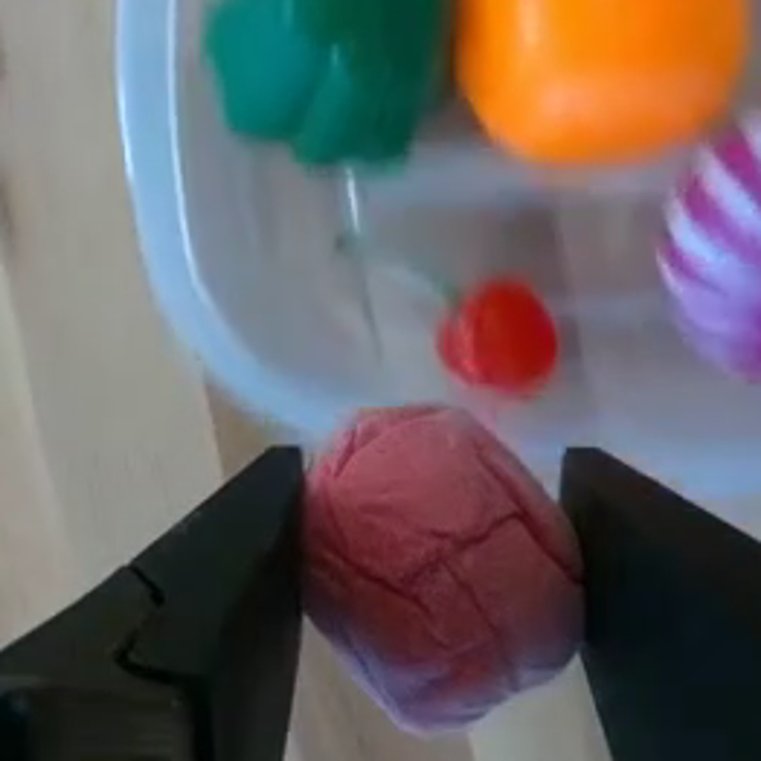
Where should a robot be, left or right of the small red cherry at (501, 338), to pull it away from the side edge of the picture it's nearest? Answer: Left
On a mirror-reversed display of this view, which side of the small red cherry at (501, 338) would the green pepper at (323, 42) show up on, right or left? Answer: Right
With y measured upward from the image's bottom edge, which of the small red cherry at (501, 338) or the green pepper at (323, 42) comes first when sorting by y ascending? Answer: The small red cherry
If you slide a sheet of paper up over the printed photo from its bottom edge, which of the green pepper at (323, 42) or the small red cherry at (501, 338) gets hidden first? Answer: The small red cherry
